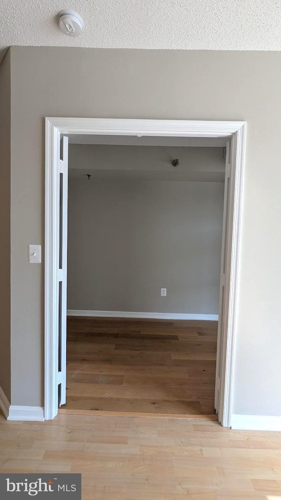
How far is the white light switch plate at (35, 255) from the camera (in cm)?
197.4
